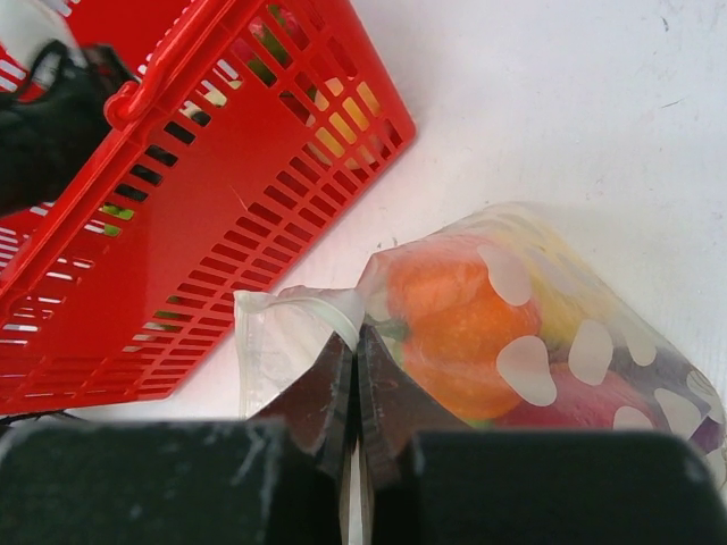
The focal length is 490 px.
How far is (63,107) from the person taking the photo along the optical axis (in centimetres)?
28.9

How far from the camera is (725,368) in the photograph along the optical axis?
30.0 cm

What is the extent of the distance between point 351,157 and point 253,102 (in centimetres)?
11.5

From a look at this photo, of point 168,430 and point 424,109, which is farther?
point 424,109

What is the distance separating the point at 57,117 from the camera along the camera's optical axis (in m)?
0.285

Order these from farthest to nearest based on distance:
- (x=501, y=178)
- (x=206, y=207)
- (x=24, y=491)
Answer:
1. (x=501, y=178)
2. (x=206, y=207)
3. (x=24, y=491)

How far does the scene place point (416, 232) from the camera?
0.429m

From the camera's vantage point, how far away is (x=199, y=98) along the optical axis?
28.4 cm

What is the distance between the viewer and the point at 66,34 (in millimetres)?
302

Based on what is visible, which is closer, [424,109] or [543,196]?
[543,196]

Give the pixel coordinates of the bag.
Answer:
(582, 352)

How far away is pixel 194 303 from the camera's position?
1.382 feet

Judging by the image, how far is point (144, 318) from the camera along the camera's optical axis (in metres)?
0.391

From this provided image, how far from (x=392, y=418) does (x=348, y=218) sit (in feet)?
1.301

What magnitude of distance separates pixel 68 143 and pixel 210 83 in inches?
3.59

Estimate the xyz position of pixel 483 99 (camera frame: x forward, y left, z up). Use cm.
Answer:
(43.5, -10.5, 15.3)

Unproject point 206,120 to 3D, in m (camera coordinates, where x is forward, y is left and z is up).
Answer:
(0.311, 0.101, 0.097)

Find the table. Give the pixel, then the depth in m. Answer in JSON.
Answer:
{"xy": [673, 136], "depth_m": 0.351}

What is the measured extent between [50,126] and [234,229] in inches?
5.54
